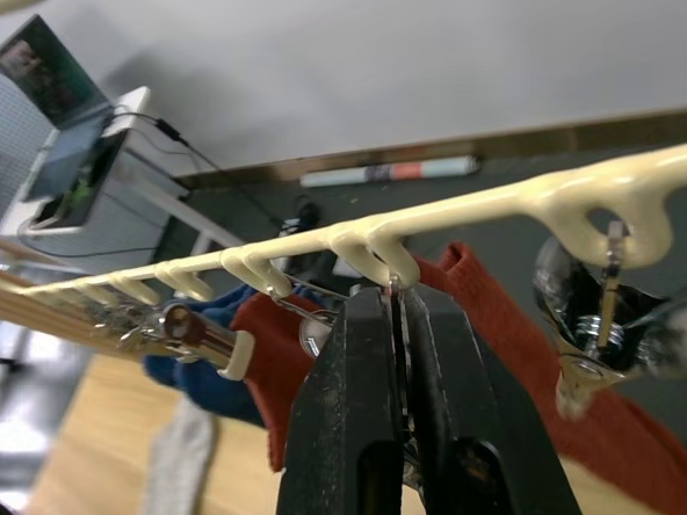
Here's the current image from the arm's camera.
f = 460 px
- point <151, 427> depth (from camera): 20.2 inches
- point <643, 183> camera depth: 2.6 inches
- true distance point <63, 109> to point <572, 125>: 51.0 inches
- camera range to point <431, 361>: 2.8 inches
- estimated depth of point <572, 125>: 38.4 inches
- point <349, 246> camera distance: 4.1 inches
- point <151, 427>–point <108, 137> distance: 31.5 inches
